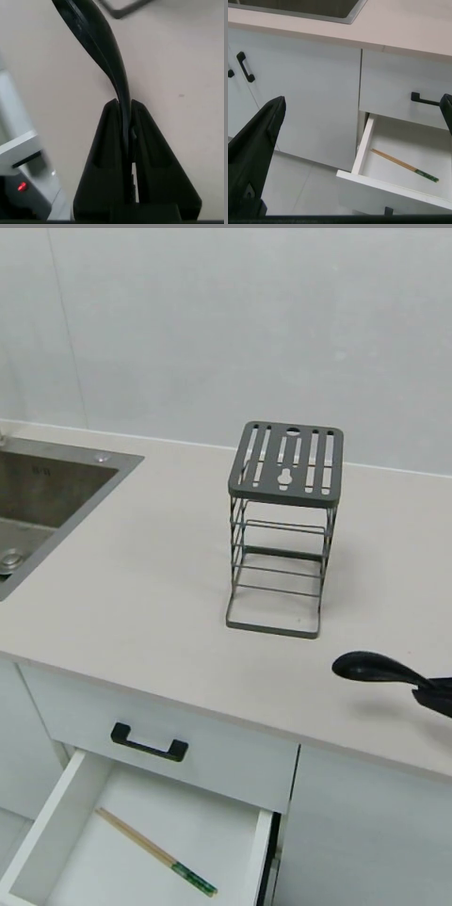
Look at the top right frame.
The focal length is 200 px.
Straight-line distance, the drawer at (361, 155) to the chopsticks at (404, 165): 20.4 cm.
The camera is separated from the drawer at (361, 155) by 56.2 cm.
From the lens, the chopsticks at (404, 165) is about 67.8 cm away.
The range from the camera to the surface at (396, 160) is 69.1 cm.
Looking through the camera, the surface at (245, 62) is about 63.0 cm away.
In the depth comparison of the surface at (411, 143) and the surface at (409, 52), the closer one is the surface at (409, 52).
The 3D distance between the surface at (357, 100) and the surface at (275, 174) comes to 67.6 cm.
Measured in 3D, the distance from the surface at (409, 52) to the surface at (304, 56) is 26.7 cm.
